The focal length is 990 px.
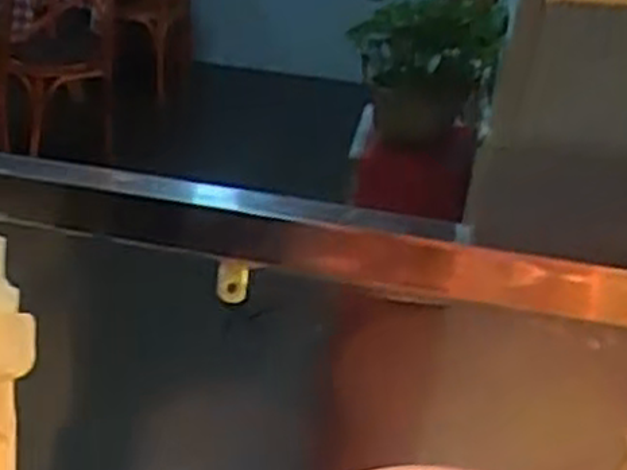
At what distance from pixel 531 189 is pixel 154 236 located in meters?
1.08

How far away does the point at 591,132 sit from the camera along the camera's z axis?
1588 mm

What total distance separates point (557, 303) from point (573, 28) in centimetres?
98.3

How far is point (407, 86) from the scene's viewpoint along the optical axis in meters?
1.83

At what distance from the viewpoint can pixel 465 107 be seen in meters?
1.85

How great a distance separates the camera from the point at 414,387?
0.91 metres

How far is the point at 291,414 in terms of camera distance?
89.5 cm

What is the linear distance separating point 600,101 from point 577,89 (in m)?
0.04

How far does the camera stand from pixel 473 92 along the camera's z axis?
72.11 inches

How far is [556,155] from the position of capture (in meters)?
1.63

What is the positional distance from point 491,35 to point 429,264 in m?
1.16

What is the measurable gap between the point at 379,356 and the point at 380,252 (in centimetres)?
29.6

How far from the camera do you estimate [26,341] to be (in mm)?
686

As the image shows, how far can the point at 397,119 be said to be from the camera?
1.85 metres

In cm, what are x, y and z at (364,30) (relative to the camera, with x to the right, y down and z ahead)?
(8.1, -34.3, 169.7)

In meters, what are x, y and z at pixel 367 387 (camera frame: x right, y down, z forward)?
(0.048, 0.142, 0.926)

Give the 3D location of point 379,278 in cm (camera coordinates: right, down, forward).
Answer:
(4.1, 2.8, 65.4)
